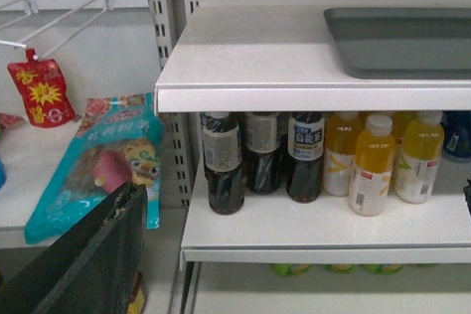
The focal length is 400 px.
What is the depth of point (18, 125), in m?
0.880
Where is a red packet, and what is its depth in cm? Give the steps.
Pixel: (43, 92)
Endpoints: (25, 48), (57, 125)
Span in the image = sqrt((57 - 25)**2 + (125 - 48)**2) = 83 px
Real span ~ 17.7 cm
Distance from the camera = focal length * real span / span in the image = 400 * 17.7 / 83 = 85.3 cm
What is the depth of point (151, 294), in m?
0.868
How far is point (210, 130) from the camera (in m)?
0.648
